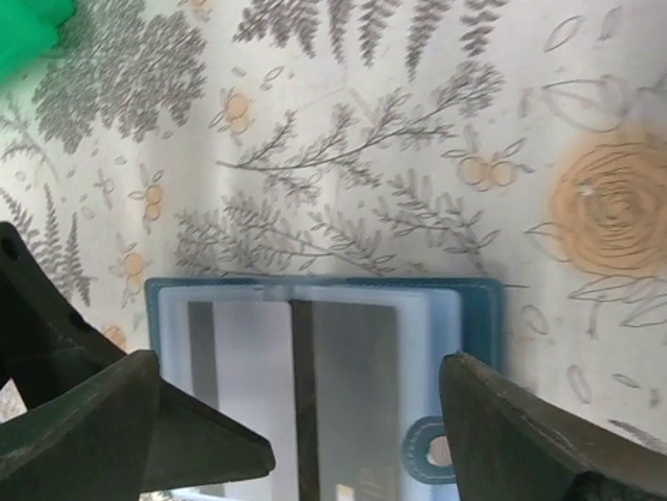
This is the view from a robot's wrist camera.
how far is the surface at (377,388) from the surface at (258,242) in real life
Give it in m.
0.082m.

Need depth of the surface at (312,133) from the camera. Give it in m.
0.243m.

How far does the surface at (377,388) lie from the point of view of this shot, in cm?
21.5cm.

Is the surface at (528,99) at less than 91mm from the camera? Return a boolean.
False

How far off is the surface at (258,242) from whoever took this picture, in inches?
10.1in.

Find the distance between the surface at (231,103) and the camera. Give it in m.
0.261m.

